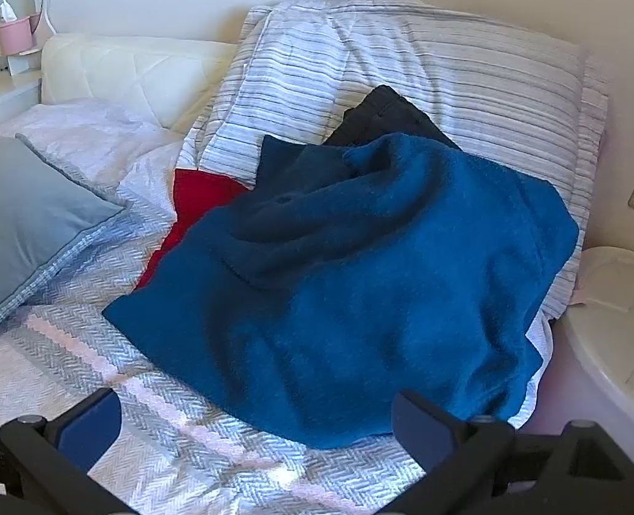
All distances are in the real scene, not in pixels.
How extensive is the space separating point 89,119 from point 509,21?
939mm

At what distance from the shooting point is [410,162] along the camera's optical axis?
515mm

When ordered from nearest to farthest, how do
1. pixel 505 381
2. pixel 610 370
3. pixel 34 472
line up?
pixel 34 472 < pixel 505 381 < pixel 610 370

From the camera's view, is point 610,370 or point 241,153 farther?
point 241,153

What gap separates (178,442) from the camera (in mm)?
497

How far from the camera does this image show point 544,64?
661 mm

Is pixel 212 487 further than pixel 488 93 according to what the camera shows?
No

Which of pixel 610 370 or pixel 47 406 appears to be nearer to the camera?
pixel 47 406

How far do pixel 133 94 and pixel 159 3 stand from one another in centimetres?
29.4

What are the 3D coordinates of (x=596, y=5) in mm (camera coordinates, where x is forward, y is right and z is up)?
(672, 549, 484)

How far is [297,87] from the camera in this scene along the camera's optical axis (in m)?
0.764

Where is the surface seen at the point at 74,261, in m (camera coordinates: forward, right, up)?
(0.676, -0.388, -0.002)

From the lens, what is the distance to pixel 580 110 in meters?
0.666

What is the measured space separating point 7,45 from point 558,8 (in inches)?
66.38

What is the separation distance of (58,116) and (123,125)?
0.647 ft

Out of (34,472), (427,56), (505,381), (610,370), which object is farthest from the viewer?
(427,56)

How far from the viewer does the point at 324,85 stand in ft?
2.496

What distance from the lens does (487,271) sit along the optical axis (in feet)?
1.579

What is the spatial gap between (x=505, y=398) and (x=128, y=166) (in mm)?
732

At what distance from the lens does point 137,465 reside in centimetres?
45.7

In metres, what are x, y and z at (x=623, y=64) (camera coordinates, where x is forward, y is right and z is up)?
(0.706, 0.613, 0.383)

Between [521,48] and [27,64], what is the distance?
154.4cm

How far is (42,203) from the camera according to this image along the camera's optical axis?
25.22 inches
